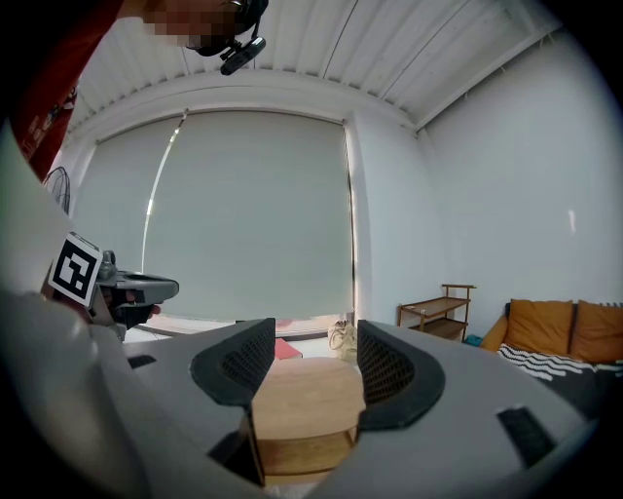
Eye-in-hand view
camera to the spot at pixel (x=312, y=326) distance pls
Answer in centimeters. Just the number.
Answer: 115.8
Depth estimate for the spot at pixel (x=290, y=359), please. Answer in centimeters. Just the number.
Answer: 75.8
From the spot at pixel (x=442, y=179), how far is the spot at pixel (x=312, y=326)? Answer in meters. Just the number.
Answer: 2.048
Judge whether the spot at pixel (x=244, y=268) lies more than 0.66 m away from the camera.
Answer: yes
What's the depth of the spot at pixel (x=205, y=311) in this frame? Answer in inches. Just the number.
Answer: 33.7
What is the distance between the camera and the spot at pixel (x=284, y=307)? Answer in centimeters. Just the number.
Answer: 102.4
